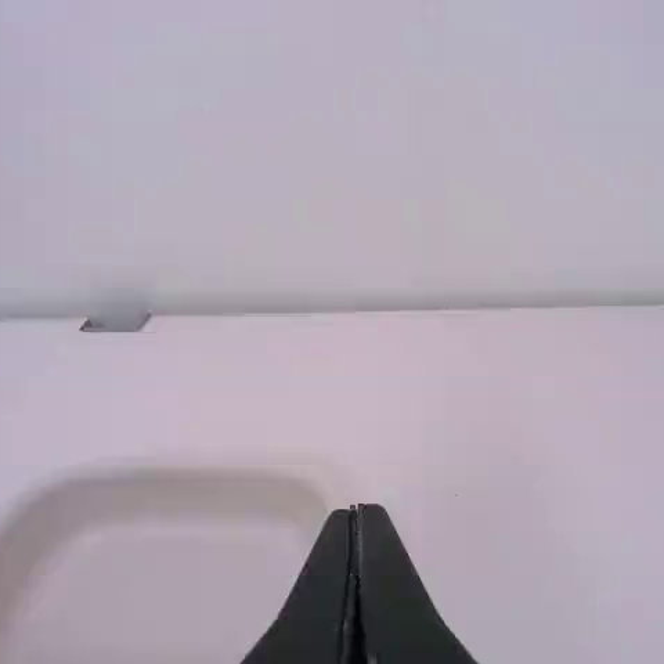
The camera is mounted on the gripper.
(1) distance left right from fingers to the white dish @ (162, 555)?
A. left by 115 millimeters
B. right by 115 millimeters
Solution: A
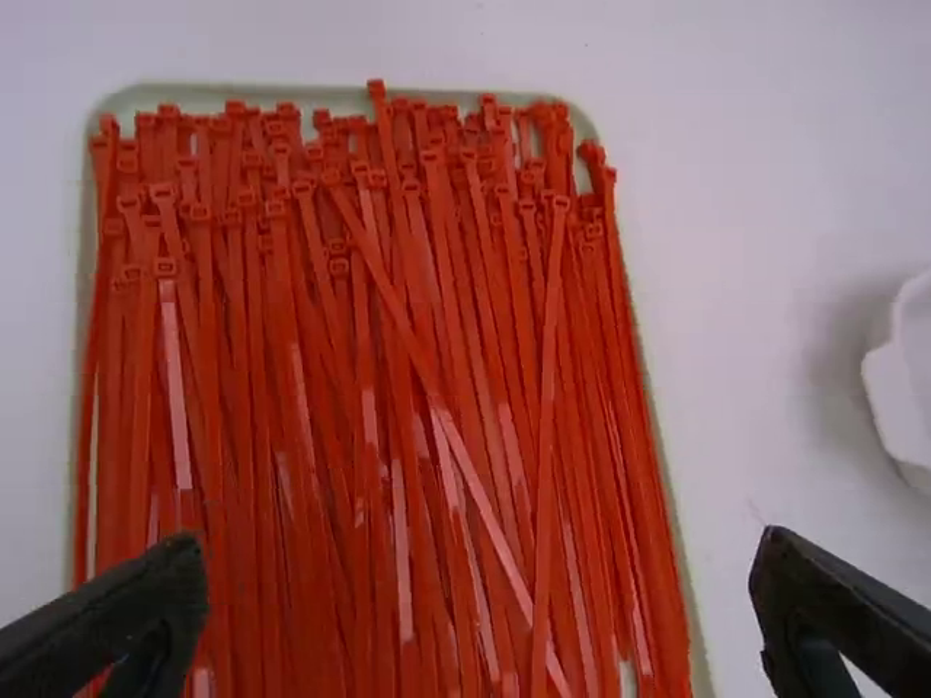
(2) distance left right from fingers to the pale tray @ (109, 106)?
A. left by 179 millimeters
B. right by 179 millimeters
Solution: A
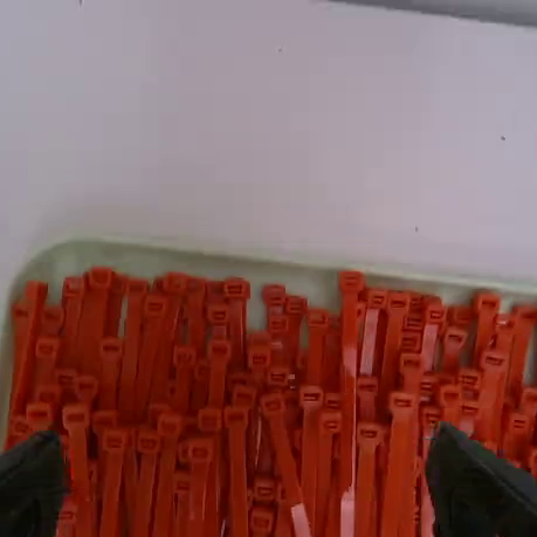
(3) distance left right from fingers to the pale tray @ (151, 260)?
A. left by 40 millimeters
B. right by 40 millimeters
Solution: A
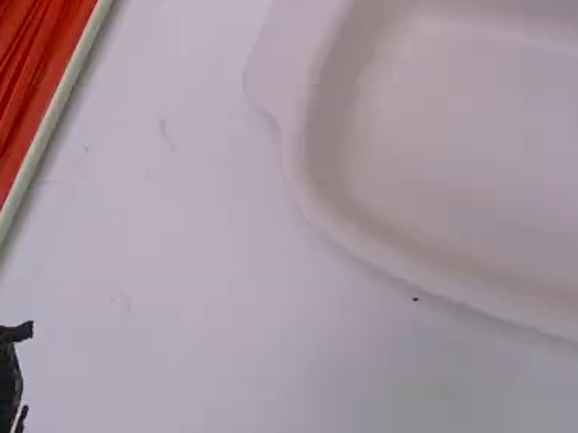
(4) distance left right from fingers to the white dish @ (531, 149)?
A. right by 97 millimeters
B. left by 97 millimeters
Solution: A
